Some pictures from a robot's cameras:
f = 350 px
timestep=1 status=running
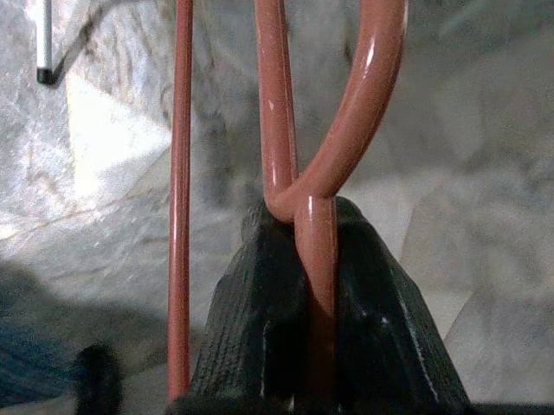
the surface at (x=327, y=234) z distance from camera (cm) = 6.3
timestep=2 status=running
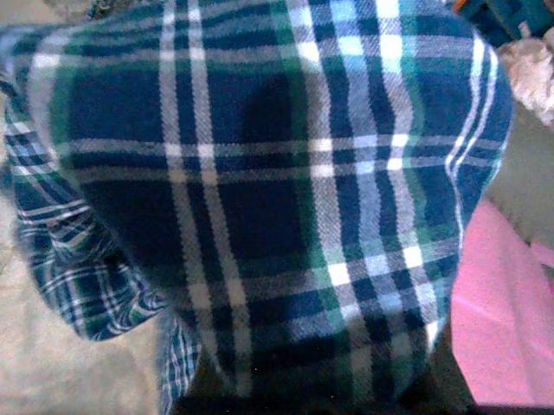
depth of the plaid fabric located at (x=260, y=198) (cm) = 6.3
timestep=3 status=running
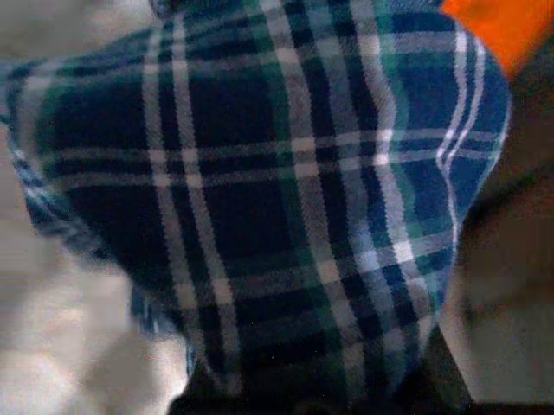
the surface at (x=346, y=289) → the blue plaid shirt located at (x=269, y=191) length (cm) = 2.2
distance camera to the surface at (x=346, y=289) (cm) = 6.2
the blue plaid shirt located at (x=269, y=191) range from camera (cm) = 6.2
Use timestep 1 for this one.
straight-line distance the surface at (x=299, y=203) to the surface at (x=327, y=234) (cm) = 0.8
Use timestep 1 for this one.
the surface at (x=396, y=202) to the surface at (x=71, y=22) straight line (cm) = 76.3
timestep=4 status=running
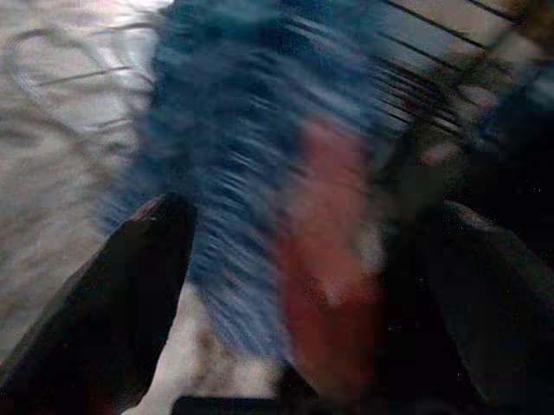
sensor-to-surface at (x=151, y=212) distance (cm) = 8.2
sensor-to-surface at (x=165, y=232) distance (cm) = 8.1
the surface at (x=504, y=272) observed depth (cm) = 6.8
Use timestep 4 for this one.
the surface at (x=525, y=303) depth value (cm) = 6.3
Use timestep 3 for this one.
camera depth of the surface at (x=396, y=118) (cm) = 6.3
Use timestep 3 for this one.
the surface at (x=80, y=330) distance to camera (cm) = 60.5
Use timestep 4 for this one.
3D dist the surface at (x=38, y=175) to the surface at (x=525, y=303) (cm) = 104.0
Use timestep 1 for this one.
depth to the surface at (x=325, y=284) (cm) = 6.2
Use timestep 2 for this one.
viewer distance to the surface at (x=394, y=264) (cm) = 6.5
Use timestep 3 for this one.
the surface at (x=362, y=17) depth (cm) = 6.3
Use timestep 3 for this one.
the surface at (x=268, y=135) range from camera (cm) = 6.2
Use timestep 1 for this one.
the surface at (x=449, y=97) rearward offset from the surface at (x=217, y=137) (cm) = 12.0
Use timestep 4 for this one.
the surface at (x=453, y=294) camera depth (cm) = 8.2
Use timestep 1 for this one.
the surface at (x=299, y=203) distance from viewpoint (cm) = 6.5
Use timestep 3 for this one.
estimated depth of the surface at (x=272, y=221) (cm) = 6.2
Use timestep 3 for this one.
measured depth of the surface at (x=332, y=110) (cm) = 6.2
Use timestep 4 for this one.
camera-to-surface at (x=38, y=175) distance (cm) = 87.4
